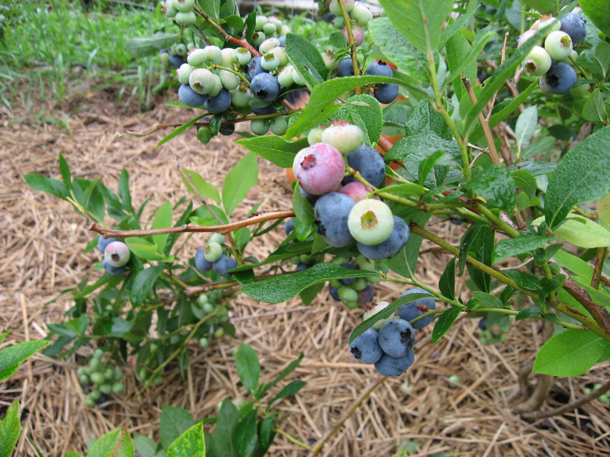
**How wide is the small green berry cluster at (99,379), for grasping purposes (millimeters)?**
Probably around 32 mm.

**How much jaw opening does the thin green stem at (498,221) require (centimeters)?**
0.2 cm, roughly.

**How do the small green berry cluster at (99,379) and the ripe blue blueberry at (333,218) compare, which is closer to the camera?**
The nearer one is the ripe blue blueberry.

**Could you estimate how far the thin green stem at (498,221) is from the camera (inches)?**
Around 6.6 in.

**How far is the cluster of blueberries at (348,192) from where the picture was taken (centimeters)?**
I'd say 15.3 cm.

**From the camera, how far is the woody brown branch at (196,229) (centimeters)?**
16.5 cm, roughly.

